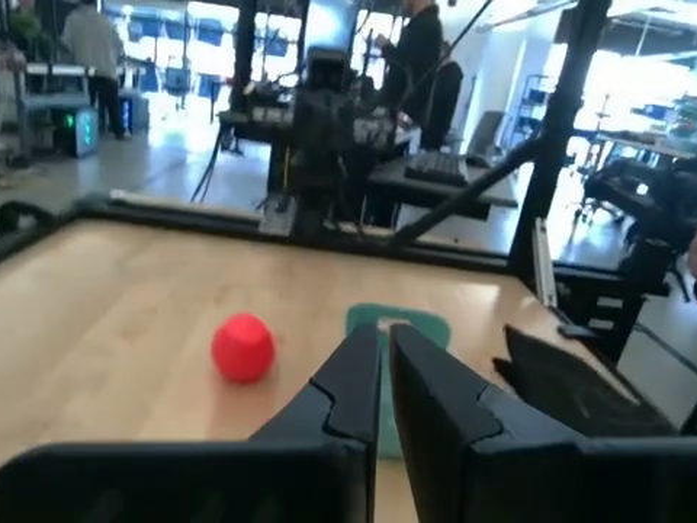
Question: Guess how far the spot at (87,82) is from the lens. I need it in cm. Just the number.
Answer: 432.9

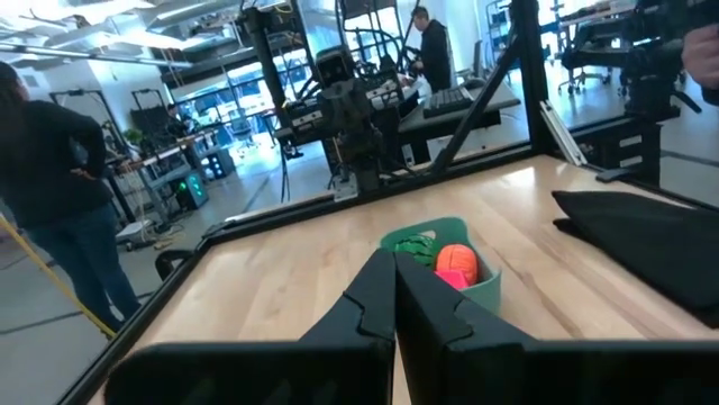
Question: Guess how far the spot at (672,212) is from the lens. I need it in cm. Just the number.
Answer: 40.4

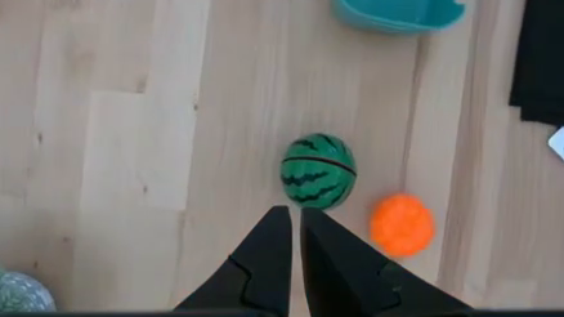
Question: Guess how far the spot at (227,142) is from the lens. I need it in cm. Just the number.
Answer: 36.2

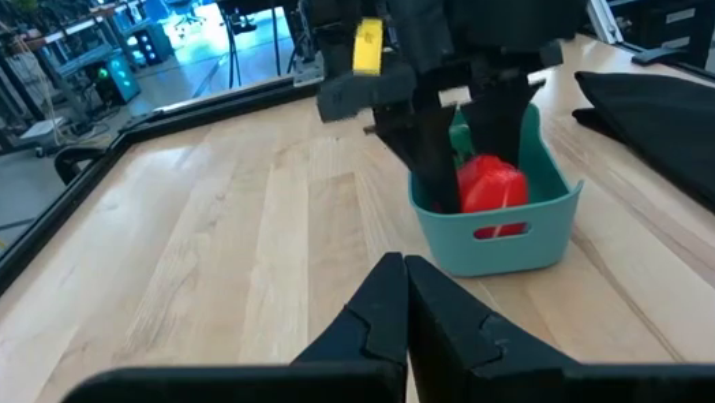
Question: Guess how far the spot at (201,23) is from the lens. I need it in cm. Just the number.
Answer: 458.5

